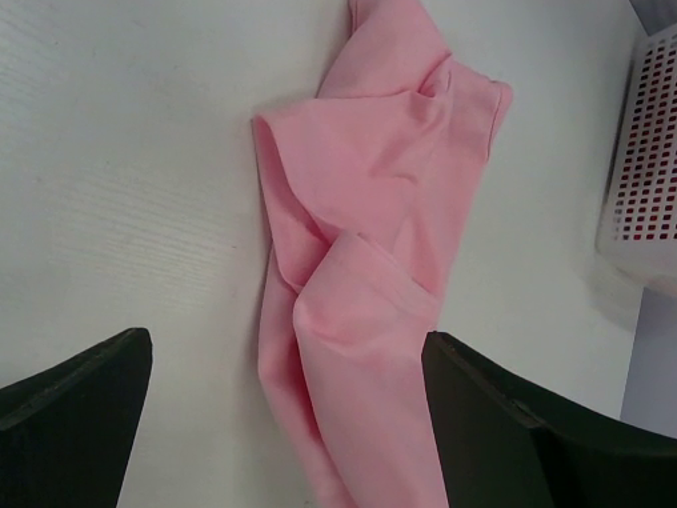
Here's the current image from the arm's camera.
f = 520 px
**Question:** Would the hand remain short of the pink cloth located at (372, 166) following a 39cm forward move along its axis?
(A) Yes
(B) No
**Answer:** B

**Question:** gripper to the pink cloth: go left or go right?
(A) left
(B) right
**Answer:** B

